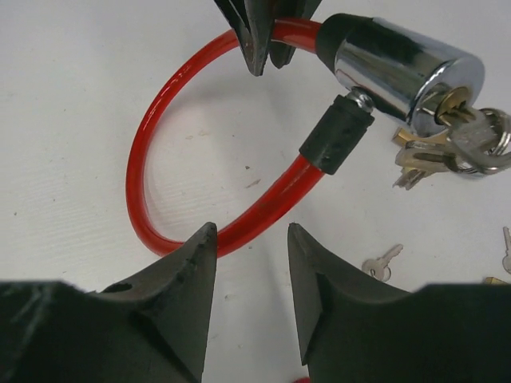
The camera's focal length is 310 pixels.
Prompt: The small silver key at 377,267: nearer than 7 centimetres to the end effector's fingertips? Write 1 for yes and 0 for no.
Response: 0

